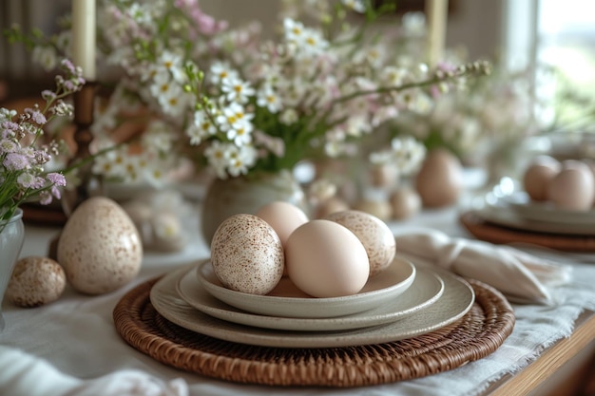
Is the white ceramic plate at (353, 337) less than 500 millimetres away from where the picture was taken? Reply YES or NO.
NO.
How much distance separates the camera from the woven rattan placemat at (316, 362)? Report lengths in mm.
764 millimetres.
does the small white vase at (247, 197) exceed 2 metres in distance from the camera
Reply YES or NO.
NO.
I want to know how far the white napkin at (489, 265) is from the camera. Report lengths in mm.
987 millimetres.
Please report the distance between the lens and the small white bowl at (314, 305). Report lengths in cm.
78.4 centimetres.
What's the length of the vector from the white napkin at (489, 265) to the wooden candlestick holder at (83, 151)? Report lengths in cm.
44.7 centimetres.
